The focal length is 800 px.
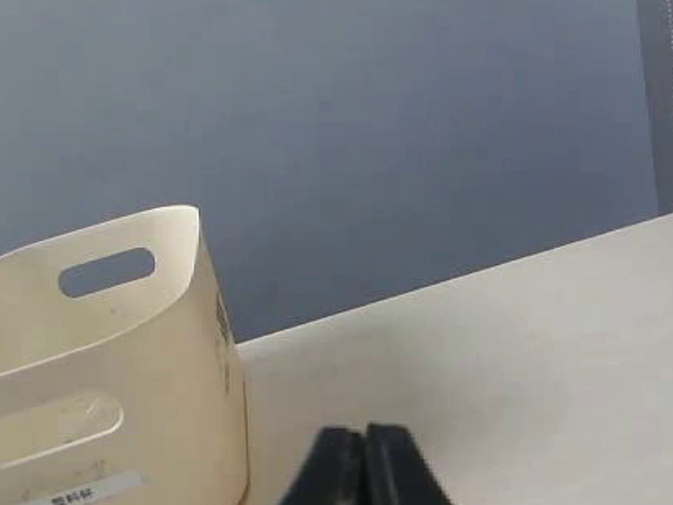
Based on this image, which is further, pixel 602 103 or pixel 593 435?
pixel 602 103

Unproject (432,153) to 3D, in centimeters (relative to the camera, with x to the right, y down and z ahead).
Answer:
(11.9, -12.1, 98.8)

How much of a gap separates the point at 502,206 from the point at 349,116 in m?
0.229

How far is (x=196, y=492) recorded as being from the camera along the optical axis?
44.8 centimetres

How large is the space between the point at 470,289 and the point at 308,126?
1.238ft

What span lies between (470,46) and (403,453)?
89.7cm

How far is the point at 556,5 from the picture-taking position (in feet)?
3.090

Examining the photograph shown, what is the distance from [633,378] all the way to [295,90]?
0.576 metres

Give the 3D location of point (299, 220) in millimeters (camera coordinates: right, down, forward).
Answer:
(-46, -39, 998)

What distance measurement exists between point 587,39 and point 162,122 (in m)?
0.512

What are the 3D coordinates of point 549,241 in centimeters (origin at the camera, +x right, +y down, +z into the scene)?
(28.0, -1.4, 104.2)

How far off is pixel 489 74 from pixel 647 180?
0.853 feet

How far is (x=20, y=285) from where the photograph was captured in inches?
24.40

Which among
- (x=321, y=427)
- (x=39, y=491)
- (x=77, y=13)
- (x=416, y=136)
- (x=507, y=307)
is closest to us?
(x=39, y=491)

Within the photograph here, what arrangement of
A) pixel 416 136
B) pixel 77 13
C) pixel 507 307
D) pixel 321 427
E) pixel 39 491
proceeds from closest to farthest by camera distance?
pixel 39 491, pixel 321 427, pixel 507 307, pixel 77 13, pixel 416 136

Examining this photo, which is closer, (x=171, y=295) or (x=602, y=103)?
(x=171, y=295)

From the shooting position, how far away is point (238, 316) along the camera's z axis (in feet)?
3.381

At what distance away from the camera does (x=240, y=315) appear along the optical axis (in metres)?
1.030

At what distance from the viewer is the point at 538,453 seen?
1.468ft

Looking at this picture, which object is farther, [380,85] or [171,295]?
[380,85]

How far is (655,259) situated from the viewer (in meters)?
0.619

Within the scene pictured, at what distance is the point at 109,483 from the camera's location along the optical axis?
42.9 centimetres

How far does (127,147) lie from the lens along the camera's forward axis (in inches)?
37.25
